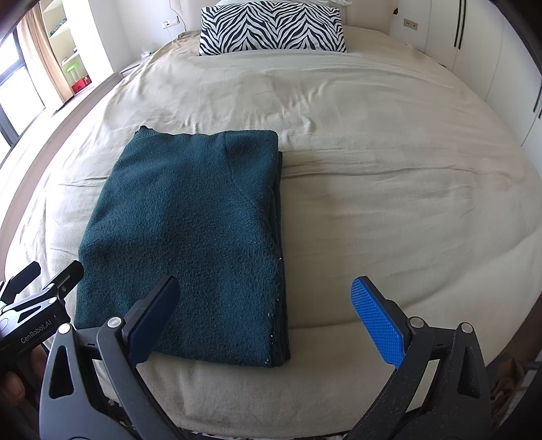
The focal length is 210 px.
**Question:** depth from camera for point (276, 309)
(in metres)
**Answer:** 0.141 metres from the camera.

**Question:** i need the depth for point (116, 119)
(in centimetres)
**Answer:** Roughly 41.4 centimetres.

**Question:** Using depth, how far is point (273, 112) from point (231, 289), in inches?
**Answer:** That's roughly 12.1 inches.

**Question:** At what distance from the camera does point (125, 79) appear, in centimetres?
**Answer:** Around 66.2 centimetres.

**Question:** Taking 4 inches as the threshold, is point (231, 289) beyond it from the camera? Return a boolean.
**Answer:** true

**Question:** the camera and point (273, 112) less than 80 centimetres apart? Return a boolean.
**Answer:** true

